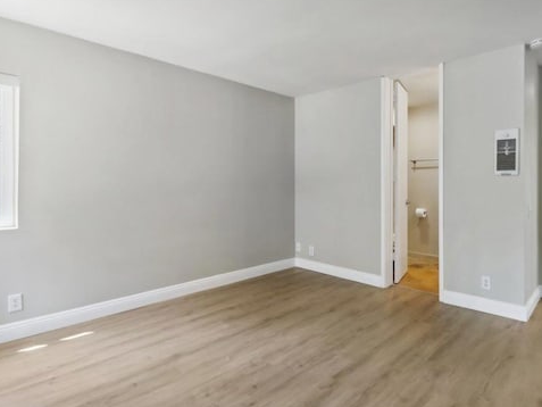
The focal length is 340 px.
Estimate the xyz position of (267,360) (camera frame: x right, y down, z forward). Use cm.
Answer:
(-1, 109, 246)

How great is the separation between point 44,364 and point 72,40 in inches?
101

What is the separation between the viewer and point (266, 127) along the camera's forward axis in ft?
15.2

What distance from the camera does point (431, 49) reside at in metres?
3.01

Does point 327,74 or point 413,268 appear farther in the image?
point 413,268

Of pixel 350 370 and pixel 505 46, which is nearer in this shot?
pixel 350 370

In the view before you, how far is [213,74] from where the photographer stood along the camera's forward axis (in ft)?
13.1

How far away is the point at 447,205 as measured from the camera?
3.40 metres

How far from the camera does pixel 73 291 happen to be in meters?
3.18

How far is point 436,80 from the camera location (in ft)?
13.4

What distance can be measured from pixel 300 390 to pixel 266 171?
3028mm

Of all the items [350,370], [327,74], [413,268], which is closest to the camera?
[350,370]

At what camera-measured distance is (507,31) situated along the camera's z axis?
2.56 meters

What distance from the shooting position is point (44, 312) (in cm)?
305

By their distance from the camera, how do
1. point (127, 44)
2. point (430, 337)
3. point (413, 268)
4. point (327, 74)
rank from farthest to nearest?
point (413, 268) > point (327, 74) > point (127, 44) > point (430, 337)

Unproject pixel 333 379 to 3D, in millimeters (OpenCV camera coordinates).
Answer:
(402, 1102, 2181)

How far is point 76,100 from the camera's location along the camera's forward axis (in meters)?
3.13

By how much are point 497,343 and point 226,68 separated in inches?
143

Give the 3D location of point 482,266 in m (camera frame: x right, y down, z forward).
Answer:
(2.04, 0.61, 3.15)

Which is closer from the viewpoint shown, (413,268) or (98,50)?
(98,50)

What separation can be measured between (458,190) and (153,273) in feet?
10.5

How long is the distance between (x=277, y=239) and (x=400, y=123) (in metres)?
2.26

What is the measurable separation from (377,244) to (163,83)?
3.00 metres
